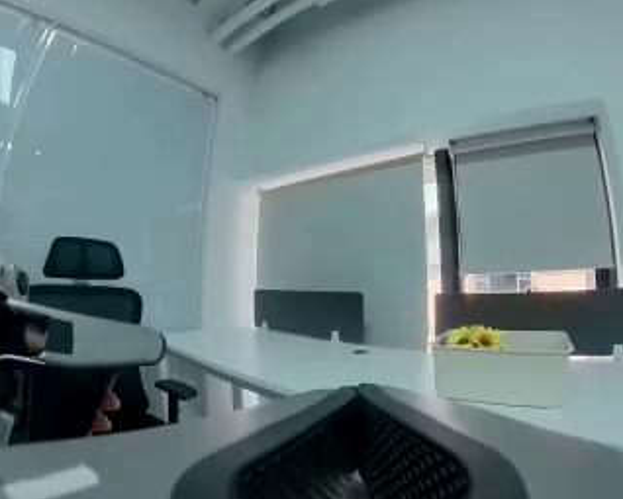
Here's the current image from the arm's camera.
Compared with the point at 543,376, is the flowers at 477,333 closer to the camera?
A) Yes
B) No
B

